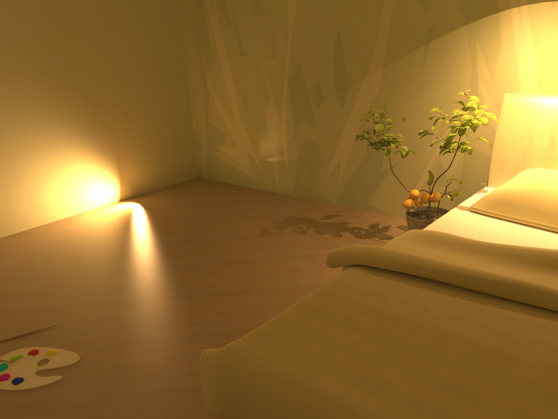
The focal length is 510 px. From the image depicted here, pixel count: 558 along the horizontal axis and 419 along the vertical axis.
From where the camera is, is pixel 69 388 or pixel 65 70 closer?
pixel 69 388

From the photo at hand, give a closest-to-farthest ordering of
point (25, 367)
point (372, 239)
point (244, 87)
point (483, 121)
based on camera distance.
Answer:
point (25, 367) < point (483, 121) < point (372, 239) < point (244, 87)

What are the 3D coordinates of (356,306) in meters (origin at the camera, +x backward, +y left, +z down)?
(-1.68, -0.25, 0.32)

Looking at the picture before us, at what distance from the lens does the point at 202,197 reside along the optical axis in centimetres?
436

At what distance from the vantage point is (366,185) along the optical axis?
376 cm

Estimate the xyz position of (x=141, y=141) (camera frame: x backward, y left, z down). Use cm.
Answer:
(-445, 119, -59)

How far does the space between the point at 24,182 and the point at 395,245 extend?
9.39ft

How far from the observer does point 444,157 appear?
10.9 ft

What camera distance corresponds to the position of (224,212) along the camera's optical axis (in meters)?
3.97

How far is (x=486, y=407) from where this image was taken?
1208 millimetres

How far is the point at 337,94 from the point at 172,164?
5.89ft

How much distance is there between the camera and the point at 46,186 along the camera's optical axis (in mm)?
3869

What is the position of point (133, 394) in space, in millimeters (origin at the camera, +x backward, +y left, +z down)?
(-1968, 559, 712)

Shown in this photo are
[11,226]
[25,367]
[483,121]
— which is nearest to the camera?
[25,367]

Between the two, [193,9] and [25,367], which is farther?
[193,9]

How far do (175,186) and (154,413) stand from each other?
3.06 metres

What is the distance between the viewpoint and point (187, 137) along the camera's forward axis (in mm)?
4822

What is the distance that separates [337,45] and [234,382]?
277 centimetres

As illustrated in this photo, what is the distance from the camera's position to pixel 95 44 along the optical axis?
3975 millimetres

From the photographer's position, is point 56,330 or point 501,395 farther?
point 56,330

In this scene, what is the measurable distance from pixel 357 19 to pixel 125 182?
232 centimetres

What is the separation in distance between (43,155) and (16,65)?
65 centimetres

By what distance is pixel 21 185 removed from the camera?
3.73 metres
